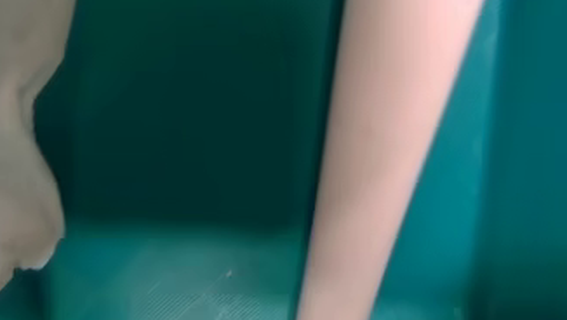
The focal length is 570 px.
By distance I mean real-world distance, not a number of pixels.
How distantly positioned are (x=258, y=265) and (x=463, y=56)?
0.048 meters

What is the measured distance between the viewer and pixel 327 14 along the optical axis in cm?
8.9

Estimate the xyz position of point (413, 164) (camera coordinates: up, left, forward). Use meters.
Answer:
(-0.001, -0.020, 0.090)

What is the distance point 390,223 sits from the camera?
0.305 feet

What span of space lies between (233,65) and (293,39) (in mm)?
10

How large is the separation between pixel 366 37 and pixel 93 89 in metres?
0.044

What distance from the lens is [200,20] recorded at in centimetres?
8.8

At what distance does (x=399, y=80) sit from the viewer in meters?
0.086

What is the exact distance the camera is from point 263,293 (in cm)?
10.0

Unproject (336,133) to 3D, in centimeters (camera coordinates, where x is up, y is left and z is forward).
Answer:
(0.4, -0.8, 8.9)

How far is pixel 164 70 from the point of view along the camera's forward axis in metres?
0.090

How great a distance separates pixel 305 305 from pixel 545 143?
4.6 cm

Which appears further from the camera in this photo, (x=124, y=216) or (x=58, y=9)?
(x=124, y=216)

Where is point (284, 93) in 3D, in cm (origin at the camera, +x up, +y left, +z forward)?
(1.1, 0.0, 9.2)

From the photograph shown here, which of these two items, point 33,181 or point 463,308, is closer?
point 33,181

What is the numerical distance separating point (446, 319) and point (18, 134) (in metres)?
0.077

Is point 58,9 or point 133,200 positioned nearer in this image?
point 58,9

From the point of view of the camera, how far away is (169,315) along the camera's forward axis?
10.1 centimetres

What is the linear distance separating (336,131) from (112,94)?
0.121 feet

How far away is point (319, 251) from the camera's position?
0.095 m

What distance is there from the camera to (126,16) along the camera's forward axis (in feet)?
0.288
